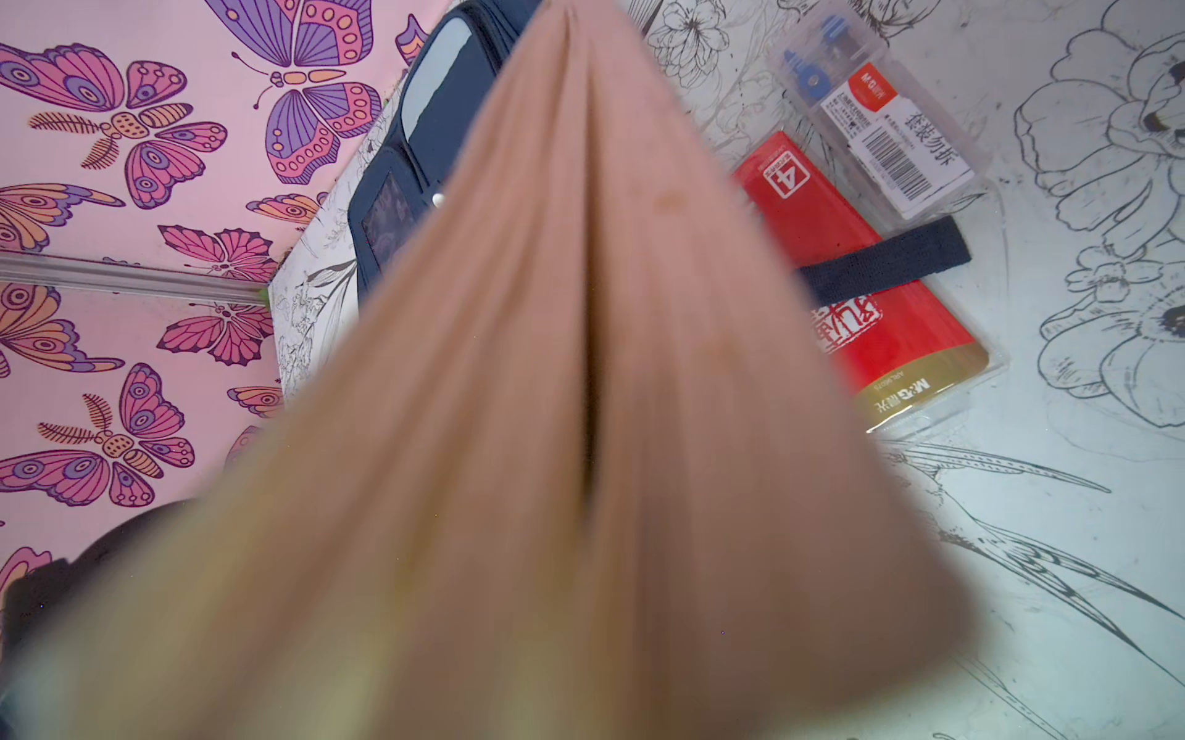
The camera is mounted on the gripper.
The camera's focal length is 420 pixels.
For the red-and-gold packet at column 918, row 335 to reach the location of the dark webbing strap at column 885, row 263, what distances along the camera's left/right, up/down and forward/back are needed? Answer in meters. Use signs: + is right and up and forward.
Answer:
-0.011, 0.036, 0.007
Is the width of the dark webbing strap at column 885, row 263 under 0.06 m?
Answer:
Yes.
